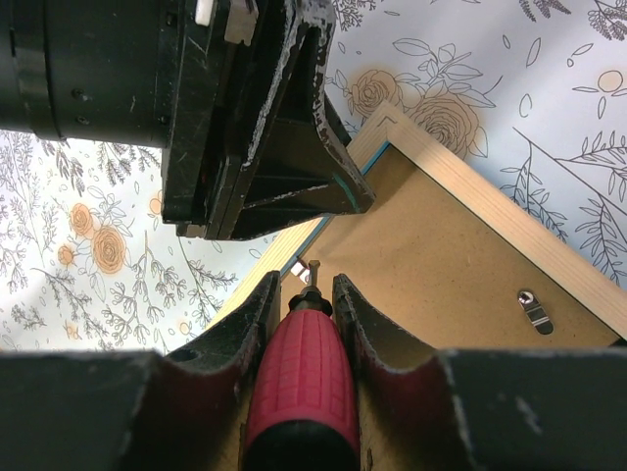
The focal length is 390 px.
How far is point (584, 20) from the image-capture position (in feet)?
0.565

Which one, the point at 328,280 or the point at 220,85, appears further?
the point at 328,280

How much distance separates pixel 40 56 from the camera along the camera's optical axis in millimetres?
98

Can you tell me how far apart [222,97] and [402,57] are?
12.6cm

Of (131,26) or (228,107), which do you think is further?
(228,107)

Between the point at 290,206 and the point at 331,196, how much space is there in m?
0.020

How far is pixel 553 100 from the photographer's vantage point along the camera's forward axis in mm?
179

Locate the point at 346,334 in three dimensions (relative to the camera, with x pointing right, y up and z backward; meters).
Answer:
(0.009, -0.025, -0.098)

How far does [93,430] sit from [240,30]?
0.090 meters

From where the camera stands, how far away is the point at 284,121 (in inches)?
4.96

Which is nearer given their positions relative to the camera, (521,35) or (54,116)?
(54,116)

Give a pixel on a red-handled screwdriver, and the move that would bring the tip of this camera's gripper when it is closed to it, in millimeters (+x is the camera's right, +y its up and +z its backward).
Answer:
(299,378), offset (-1, -14, 64)

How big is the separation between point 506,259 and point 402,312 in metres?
0.059

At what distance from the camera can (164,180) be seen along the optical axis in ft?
0.445

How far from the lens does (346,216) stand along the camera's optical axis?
0.703 ft

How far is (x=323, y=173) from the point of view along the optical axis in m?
0.161

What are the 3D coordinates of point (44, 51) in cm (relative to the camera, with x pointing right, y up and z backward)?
(-6.9, 4.8, -9.8)

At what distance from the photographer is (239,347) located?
0.080 meters
